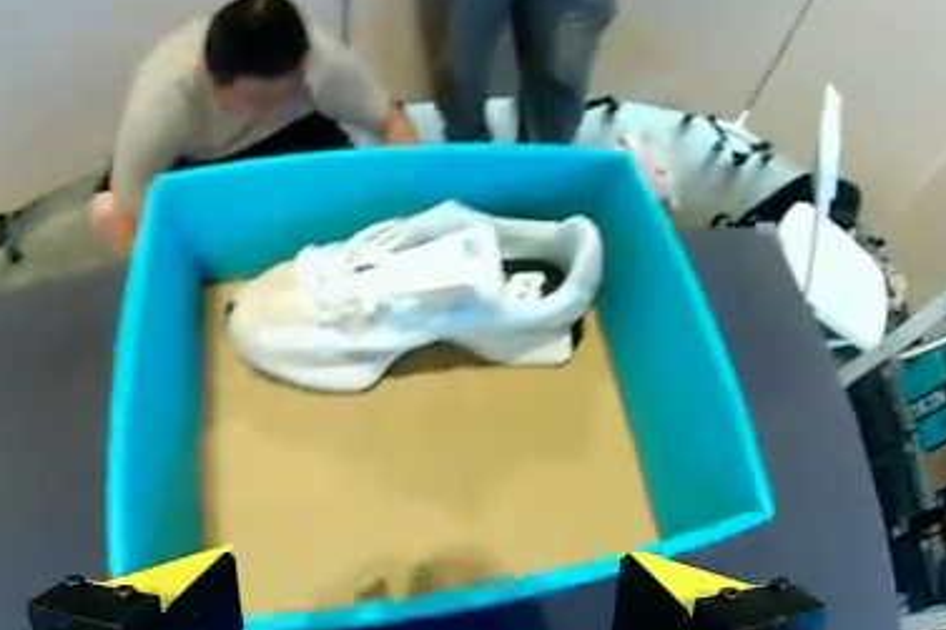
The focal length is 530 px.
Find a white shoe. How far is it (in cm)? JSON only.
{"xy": [452, 274], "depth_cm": 34.9}
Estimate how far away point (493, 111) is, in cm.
174.4
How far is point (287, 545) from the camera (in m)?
0.361
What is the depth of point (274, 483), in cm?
38.1
